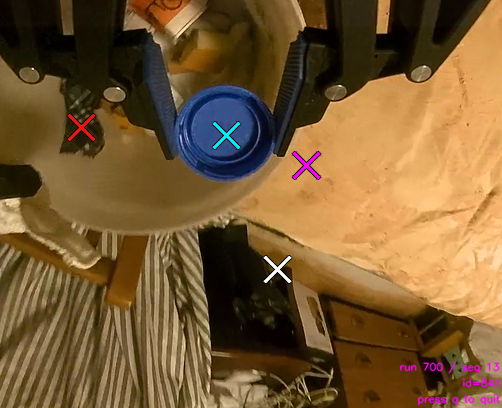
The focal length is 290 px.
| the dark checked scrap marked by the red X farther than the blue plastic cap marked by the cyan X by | 15 cm |
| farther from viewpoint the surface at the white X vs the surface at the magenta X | The surface at the white X |
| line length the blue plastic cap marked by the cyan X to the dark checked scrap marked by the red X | 23 cm |
